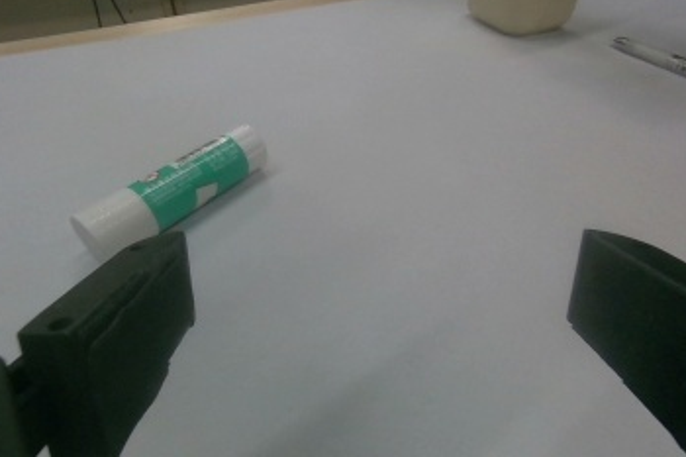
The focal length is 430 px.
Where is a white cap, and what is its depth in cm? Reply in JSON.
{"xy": [122, 222], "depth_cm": 18.2}
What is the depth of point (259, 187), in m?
0.230
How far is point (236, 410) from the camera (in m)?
0.146
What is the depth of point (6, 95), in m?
0.294
